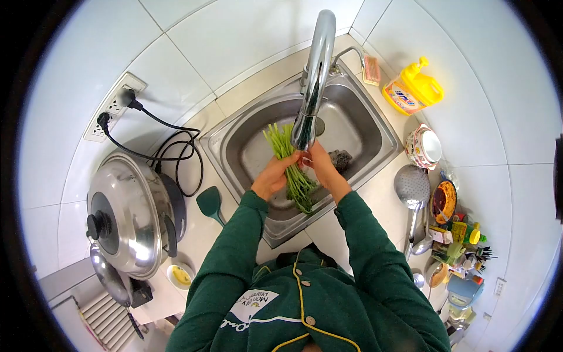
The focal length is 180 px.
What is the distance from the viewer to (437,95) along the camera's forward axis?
358mm

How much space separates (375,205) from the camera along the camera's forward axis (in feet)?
1.857

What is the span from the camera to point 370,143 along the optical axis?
641 mm

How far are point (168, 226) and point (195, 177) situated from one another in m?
0.234

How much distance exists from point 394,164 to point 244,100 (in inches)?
21.75

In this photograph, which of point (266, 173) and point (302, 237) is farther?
point (302, 237)

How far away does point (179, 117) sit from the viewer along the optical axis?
45.5 cm

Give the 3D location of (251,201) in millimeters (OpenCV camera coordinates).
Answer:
(-91, 46, 369)

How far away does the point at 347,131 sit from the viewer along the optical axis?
2.328ft

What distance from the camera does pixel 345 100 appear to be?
1.998 feet

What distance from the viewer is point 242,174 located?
2.212 feet

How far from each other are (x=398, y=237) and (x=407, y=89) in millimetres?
524

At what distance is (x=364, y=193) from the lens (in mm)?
563

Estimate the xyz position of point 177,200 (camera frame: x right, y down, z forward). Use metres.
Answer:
(-0.377, 0.067, 0.490)

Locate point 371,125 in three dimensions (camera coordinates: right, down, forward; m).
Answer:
(0.276, -0.194, 0.587)

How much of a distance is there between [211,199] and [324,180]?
34.3 centimetres

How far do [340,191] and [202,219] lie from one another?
52.7 centimetres

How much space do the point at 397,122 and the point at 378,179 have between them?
22.7cm

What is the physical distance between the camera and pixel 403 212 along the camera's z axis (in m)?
0.562
